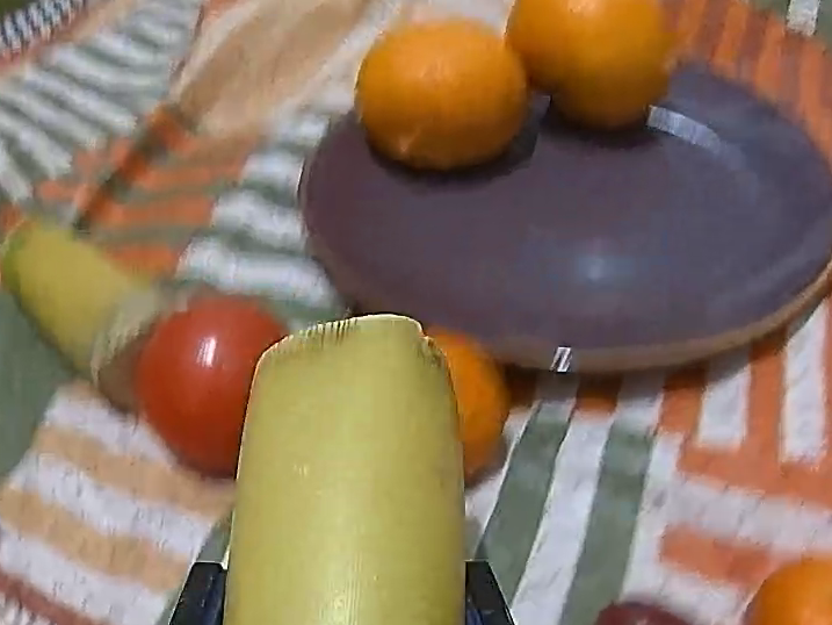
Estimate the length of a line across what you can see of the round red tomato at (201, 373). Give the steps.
Actual size ~ 4.3 cm
Endpoints: (172, 450), (231, 297)
Size in the image = sqrt((231 - 172)**2 + (450 - 297)**2) = 164 px
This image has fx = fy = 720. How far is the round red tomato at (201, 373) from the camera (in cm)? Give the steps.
Depth = focal length * actual size / size in the image = 720 * 4.3 / 164 = 18.9 cm
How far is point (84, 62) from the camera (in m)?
0.390
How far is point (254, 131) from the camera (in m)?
0.303
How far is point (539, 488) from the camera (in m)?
0.175
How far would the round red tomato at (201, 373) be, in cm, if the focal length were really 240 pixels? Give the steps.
Depth = focal length * actual size / size in the image = 240 * 4.3 / 164 = 6.3 cm
